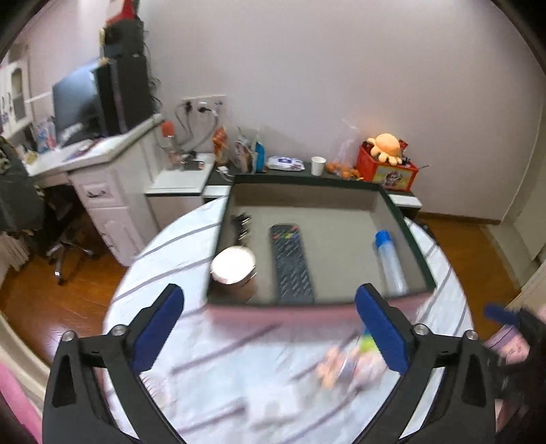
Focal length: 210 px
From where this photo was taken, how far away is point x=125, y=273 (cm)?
101.6 cm
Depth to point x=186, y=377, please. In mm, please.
168 mm
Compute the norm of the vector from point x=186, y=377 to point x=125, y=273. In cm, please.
114.4 cm
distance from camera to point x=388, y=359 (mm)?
64 mm
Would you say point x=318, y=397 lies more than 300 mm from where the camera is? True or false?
false
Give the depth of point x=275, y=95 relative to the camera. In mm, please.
934 mm
